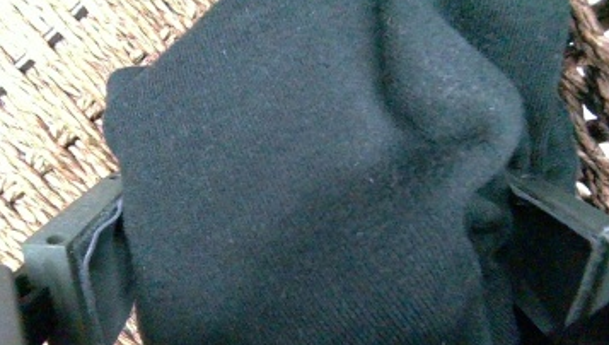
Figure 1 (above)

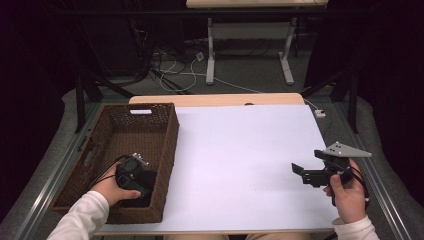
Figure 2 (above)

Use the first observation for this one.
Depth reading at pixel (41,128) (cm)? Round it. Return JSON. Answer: {"result_cm": 11}
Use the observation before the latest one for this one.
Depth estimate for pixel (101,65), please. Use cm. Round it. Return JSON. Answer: {"result_cm": 11}
